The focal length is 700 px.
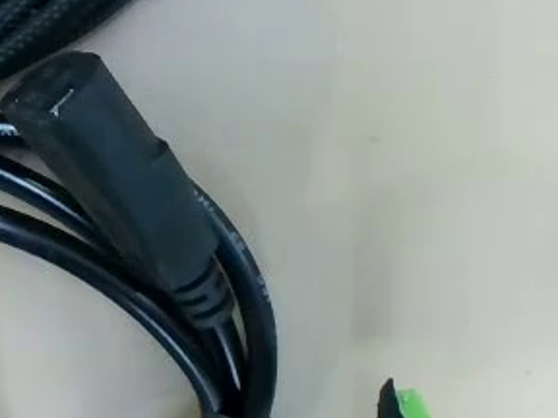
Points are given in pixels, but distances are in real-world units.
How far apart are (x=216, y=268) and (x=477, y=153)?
0.213 ft

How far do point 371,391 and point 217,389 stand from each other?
44 millimetres

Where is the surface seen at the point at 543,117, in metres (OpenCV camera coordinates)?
(0.061, -0.022, 0.154)

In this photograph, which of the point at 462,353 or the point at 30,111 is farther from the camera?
the point at 462,353

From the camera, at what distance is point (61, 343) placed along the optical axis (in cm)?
15.4

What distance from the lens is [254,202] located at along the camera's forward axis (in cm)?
15.0

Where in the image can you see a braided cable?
(4,16)

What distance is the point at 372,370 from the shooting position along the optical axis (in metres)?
0.17

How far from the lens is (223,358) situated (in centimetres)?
14.4

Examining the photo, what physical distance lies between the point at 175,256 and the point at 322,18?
5.8cm

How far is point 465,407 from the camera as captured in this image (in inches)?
6.90

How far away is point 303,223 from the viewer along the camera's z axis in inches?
6.04

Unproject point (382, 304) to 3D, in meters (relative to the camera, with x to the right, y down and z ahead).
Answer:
(0.024, 0.022, 0.162)

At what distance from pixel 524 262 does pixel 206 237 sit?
8.2 cm

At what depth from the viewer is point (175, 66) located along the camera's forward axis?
139mm

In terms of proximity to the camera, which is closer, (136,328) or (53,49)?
(53,49)

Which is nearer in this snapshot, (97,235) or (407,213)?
(97,235)

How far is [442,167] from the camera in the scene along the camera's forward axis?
0.506 feet
